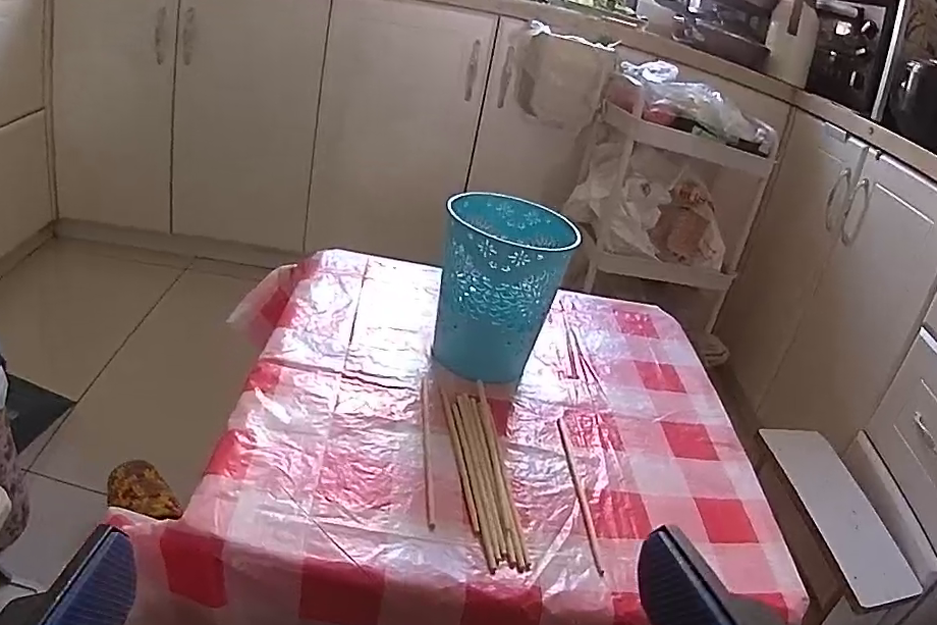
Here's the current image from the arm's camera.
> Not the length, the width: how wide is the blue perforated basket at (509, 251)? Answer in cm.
It measures about 11.0 centimetres.
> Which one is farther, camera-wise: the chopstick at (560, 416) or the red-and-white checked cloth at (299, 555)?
It would be the chopstick.
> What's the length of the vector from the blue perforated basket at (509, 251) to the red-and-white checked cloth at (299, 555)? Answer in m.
Estimated: 0.311 metres.
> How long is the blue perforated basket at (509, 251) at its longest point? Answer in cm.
I'd guess 19.7 centimetres.
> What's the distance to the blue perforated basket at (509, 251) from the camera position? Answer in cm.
About 54.0 centimetres from the camera.
